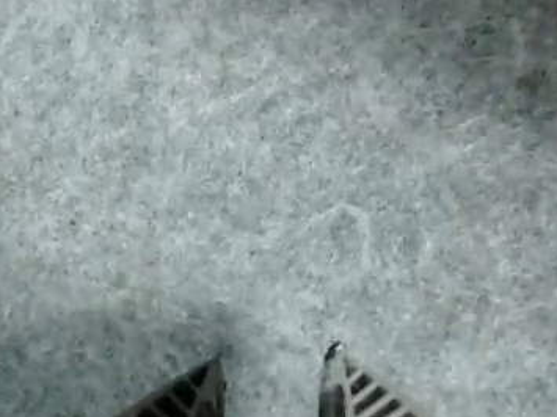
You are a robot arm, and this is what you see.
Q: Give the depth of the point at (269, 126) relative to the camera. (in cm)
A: 16 centimetres.
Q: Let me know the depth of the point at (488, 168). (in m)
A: 0.16 metres.
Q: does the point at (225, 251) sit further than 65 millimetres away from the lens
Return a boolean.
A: True
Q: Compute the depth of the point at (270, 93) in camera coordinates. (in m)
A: 0.16 metres.
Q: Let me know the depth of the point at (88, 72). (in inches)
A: 7 inches.
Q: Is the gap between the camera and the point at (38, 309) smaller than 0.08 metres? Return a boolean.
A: False
